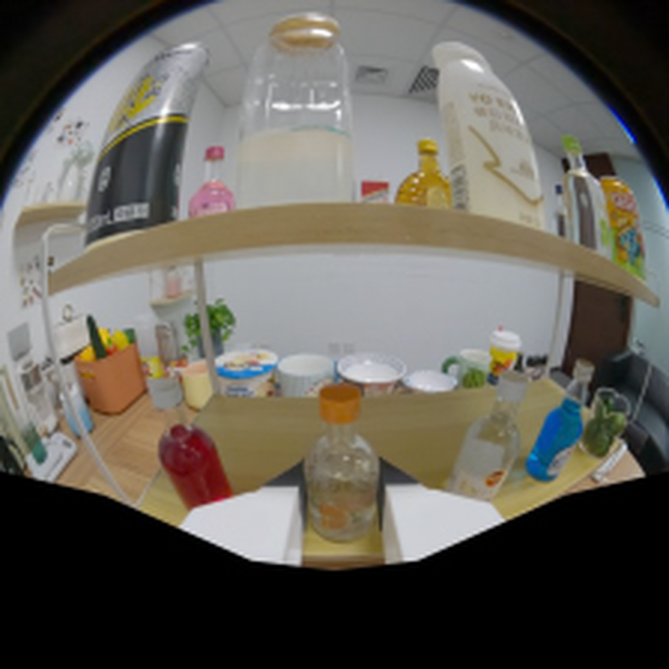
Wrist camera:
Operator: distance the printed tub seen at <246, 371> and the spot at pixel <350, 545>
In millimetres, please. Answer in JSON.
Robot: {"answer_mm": 415}
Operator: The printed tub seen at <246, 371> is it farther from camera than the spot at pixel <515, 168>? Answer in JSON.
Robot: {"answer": true}
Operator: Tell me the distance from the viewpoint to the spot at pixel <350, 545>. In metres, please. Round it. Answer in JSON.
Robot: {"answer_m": 0.12}
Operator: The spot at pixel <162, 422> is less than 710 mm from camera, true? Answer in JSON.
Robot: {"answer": true}
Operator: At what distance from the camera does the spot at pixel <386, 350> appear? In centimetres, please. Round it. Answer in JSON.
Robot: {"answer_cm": 205}
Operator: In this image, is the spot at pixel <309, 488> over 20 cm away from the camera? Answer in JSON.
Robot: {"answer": false}
